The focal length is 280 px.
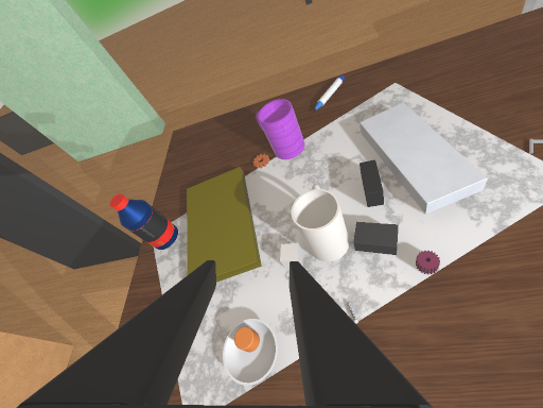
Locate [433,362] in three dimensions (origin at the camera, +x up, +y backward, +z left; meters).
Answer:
(-0.197, -0.349, -0.201)

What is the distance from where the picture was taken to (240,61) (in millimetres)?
2352

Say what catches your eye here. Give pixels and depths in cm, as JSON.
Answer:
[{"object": "box", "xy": [221, 225], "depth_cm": 56.1}, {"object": "gear", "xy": [427, 261], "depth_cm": 39.6}, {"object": "mug", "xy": [318, 215], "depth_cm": 47.4}, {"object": "block", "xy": [291, 254], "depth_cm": 46.4}, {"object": "cylinder", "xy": [246, 339], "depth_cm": 40.8}, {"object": "bowl", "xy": [250, 361], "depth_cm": 41.8}]

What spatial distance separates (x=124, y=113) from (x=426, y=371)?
219.0 cm

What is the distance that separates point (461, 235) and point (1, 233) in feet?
5.667

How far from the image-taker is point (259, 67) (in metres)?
2.180

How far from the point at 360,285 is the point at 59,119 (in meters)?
2.373

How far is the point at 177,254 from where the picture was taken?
23.17 inches

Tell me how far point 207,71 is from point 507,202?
250.8cm

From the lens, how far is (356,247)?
0.449 m

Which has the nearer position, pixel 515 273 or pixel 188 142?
pixel 515 273

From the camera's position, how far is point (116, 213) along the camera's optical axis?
5.795ft

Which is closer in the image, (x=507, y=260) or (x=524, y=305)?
(x=524, y=305)

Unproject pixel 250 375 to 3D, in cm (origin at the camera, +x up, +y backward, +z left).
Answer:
(-24.6, -40.4, 3.0)

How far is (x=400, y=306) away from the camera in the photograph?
0.395m

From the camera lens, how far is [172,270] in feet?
1.869

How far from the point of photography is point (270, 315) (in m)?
0.450

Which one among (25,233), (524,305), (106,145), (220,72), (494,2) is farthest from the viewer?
(220,72)
